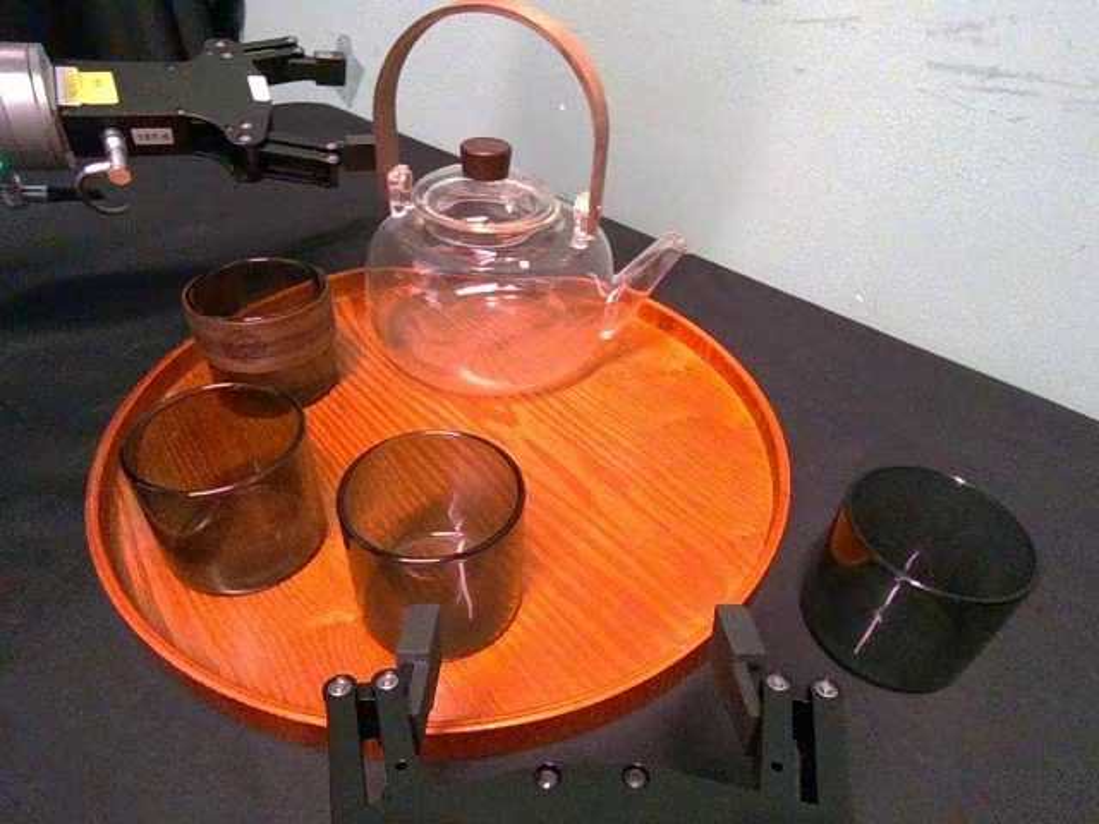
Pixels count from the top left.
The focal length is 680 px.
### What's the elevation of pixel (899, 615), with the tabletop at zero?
40 mm.

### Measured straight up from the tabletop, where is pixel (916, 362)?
0 mm.

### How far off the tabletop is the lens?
232 mm.

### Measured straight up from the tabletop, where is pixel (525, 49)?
113 mm.

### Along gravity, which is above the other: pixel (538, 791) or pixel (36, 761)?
Pixel (538, 791).

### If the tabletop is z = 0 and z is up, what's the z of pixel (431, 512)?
18 mm.

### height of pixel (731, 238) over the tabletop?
19 mm.

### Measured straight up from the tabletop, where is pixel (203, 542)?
39 mm.

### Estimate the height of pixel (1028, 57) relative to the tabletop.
169 mm.

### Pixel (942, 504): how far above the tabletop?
44 mm.

